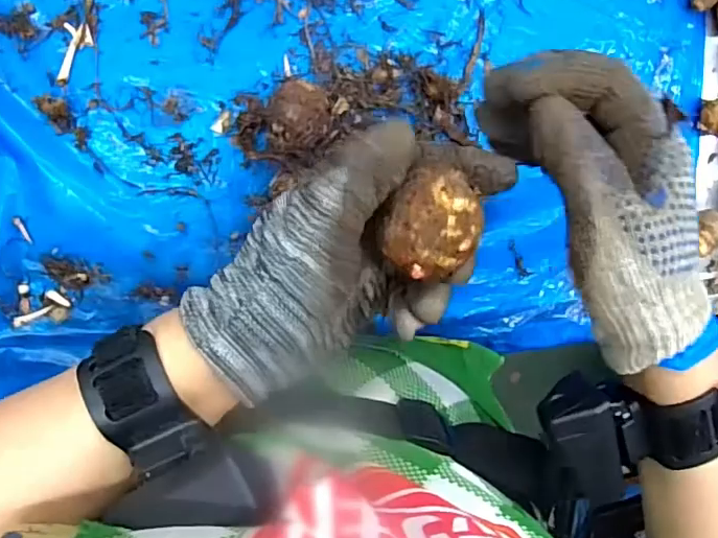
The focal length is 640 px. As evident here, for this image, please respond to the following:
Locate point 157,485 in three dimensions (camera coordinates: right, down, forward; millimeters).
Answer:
(-79, 87, 236)

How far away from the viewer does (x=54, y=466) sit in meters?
0.227

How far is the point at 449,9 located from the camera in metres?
0.437

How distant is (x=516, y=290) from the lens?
0.459 metres

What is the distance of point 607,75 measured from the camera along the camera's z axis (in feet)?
0.777

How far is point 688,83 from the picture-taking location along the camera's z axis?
1.575ft

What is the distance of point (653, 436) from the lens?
26.6 cm

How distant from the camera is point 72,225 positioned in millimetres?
421

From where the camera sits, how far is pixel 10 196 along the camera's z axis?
1.342 ft

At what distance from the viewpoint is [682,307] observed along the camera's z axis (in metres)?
0.238
